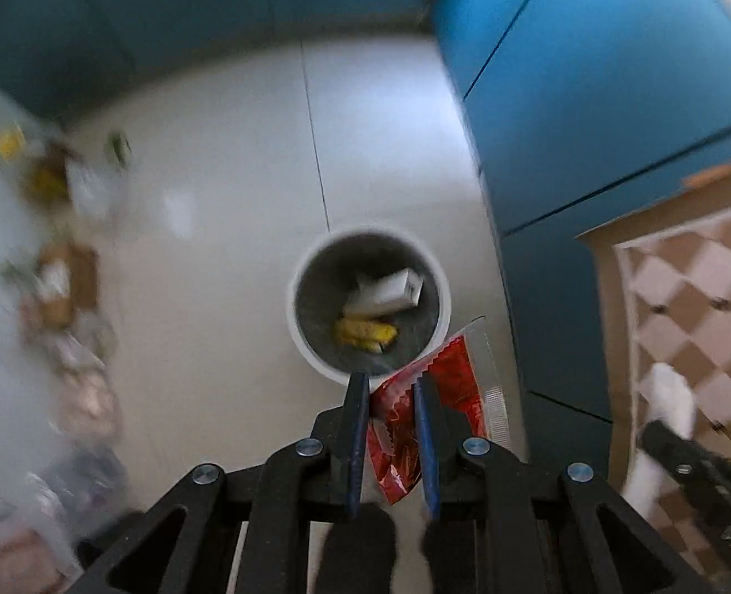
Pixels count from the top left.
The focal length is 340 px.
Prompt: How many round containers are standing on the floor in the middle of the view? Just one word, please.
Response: One

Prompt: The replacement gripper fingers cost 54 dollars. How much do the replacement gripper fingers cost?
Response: 54 dollars

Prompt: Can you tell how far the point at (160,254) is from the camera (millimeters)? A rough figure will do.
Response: About 719 mm

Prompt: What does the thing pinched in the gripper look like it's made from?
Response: It looks like thin, shiny plastic.

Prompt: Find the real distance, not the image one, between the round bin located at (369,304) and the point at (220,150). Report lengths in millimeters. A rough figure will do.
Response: About 550 mm

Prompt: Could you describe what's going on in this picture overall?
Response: A black two-fingered gripper is holding a crinkled red and clear wrapper near a round container with a few items inside. The container sits on a pale tiled floor beside blue cabinets. Blurry clutter lines the left side, and a brown and pale diamond-patterned surface is on the right.

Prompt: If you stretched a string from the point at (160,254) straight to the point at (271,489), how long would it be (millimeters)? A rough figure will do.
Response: About 830 mm

